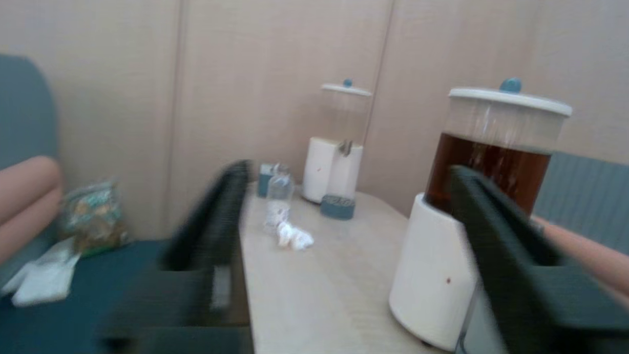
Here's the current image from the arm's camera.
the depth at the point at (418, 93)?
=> 1.602 meters
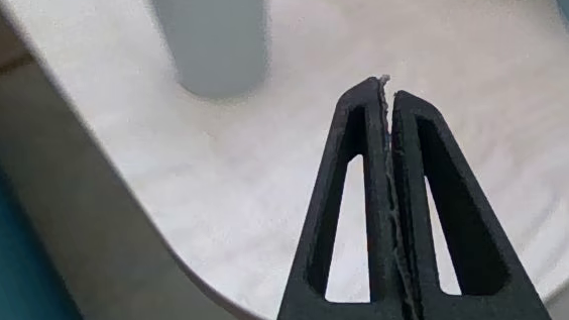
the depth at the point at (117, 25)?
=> 0.461 meters
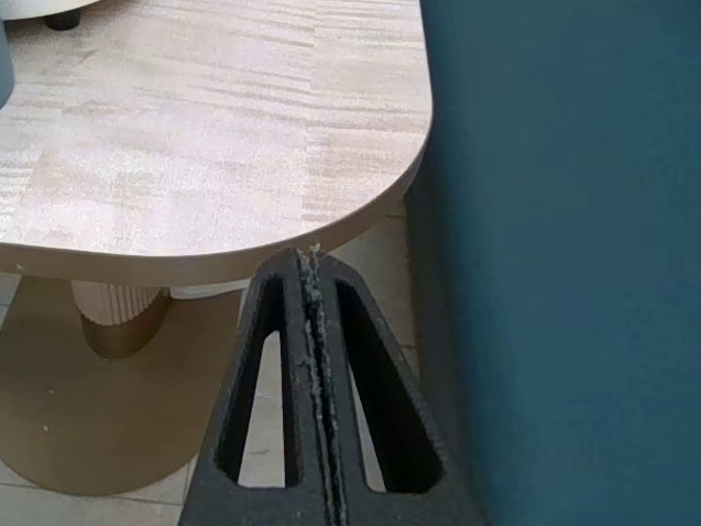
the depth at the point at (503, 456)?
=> 0.590 meters
